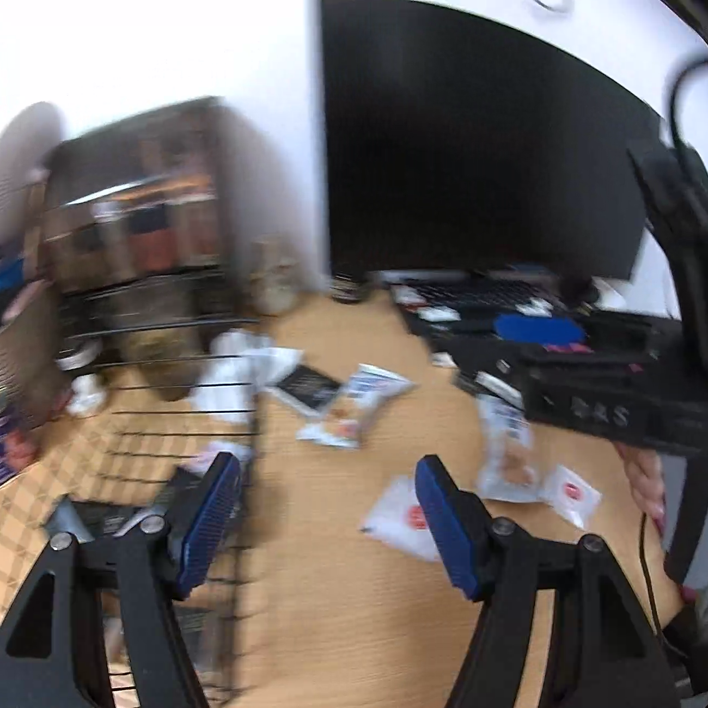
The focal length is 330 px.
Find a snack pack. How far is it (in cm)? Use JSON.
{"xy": [349, 416], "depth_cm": 29.2}
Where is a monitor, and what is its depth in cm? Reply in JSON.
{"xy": [476, 146], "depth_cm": 26.9}
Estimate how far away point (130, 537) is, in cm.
6.4
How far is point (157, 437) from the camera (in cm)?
30.8
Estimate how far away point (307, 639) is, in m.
0.17
